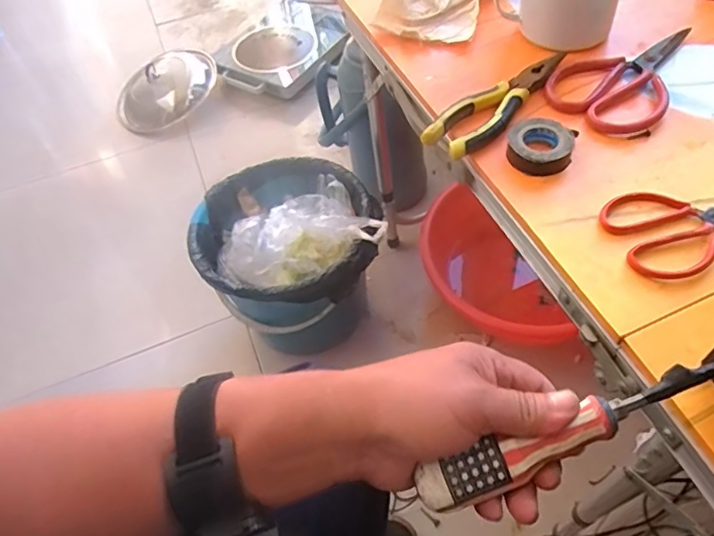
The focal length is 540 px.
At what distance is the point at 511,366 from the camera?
12.42 inches

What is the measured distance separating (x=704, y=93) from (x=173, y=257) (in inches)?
41.45

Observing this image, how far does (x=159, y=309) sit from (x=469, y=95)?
2.841ft

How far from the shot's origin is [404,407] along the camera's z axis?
28.1 cm

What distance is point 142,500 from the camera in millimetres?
285

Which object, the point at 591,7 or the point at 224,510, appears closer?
the point at 224,510

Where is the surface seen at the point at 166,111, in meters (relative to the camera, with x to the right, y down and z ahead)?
(-0.486, -0.404, 1.421)

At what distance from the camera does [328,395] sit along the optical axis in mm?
296

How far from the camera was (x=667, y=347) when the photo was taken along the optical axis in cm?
34.3

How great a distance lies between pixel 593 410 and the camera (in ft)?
0.956

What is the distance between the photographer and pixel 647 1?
0.568 meters

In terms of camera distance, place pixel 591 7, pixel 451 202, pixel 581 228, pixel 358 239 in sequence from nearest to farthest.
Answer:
pixel 581 228 < pixel 591 7 < pixel 358 239 < pixel 451 202

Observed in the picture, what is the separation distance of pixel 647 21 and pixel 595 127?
19.4 centimetres

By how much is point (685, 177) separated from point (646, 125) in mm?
62

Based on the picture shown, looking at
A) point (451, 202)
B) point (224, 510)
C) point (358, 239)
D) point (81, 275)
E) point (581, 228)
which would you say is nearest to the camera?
point (224, 510)

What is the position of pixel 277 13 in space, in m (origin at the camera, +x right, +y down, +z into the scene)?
(-0.253, -0.820, 1.740)

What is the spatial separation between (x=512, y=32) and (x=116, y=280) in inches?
39.39

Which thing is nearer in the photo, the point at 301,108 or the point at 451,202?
the point at 451,202

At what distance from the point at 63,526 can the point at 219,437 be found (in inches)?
3.15

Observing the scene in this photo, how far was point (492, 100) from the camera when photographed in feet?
1.598

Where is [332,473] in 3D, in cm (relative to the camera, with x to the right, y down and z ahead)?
(-1.2, 11.1, 30.0)

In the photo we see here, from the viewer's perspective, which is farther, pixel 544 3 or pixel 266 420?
pixel 544 3

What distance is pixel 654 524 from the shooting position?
0.743 metres
